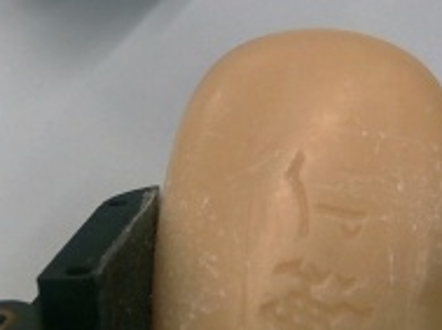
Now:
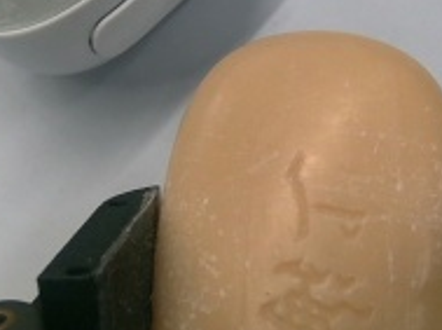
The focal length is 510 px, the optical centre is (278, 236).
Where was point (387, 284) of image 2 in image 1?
moved
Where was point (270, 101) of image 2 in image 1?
moved
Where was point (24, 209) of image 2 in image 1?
[1, 104]
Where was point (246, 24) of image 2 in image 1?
out of view
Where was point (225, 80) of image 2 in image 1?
moved
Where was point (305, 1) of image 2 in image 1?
out of view
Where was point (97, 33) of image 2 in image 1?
out of view
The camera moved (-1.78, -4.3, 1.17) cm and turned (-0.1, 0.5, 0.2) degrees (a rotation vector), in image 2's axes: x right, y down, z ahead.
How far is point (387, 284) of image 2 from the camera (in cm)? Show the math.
In image 1: it moved, so can't triangulate
Depth by eye ≈ 7.6 cm
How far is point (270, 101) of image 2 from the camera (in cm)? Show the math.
In image 1: it moved, so can't triangulate
Depth by eye ≈ 8.4 cm
